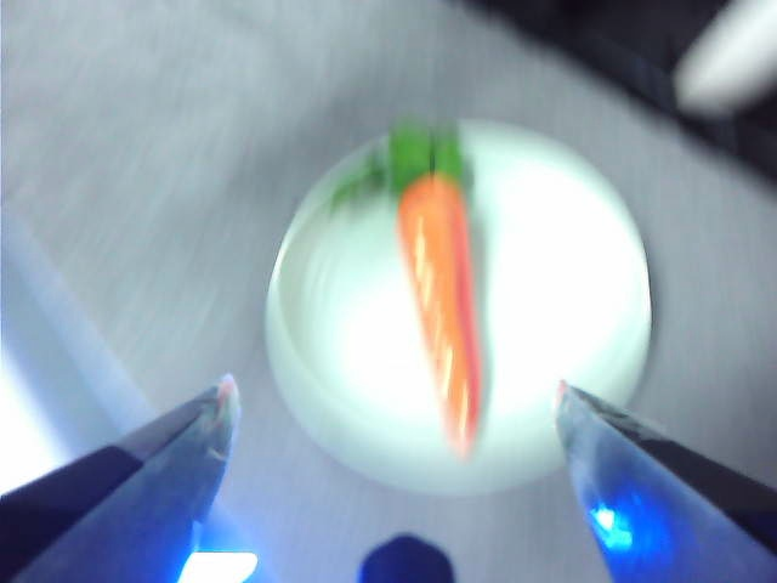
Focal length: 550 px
<question>I need the carrot at the cream-white plate at <556, 245>. Do I move it left or right in the picture?
[1] right
[2] left</question>
<answer>[1]</answer>
<question>Up or down: which image direction moves the gripper away from the carrot?
[1] up
[2] down</question>
<answer>[2]</answer>
